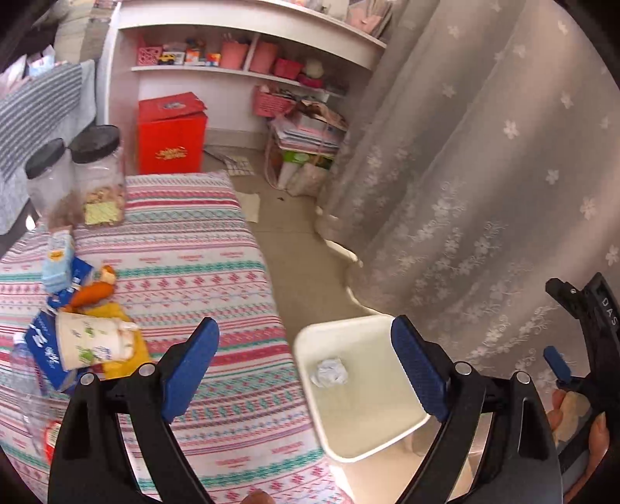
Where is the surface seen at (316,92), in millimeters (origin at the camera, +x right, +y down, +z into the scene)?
(53, -833, 1006)

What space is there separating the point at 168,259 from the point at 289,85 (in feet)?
3.399

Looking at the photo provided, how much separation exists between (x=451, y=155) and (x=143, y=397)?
567mm

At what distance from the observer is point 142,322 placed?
263mm

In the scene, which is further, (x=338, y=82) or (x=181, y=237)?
(x=338, y=82)

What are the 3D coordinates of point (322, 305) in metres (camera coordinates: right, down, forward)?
(0.050, 0.149, 0.714)

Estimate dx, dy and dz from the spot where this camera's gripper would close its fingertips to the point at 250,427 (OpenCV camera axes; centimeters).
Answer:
(-6.7, 17.5, 10.2)

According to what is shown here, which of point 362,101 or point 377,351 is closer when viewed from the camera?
point 377,351

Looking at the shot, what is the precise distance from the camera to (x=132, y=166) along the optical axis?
73.3 cm

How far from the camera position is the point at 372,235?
2.582ft

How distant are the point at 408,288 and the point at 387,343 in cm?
23.8

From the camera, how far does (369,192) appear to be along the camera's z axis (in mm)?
692

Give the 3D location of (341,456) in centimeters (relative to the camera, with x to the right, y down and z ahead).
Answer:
(5.2, 28.5, 24.8)

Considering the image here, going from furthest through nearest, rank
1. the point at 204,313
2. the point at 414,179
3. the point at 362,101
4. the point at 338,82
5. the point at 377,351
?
the point at 338,82
the point at 362,101
the point at 414,179
the point at 377,351
the point at 204,313

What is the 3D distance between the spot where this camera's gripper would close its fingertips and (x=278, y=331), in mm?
223

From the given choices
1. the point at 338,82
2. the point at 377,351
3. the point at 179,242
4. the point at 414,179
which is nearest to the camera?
the point at 179,242

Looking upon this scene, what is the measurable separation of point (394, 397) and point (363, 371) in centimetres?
9.2

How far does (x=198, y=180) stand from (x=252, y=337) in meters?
0.363

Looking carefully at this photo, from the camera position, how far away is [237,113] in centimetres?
100.9

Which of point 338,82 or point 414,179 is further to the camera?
point 338,82

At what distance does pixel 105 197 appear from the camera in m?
0.287

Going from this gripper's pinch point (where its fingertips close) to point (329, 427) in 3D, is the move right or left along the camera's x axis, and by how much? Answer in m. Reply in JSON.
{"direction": "right", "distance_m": 0.040}

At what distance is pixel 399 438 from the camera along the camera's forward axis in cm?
26.7

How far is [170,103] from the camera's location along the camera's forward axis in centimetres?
67.9

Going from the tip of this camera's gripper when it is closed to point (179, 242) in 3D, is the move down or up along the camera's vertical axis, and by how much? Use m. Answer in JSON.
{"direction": "up", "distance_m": 0.058}

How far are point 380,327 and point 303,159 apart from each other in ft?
2.348

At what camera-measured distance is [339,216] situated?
79.9 cm
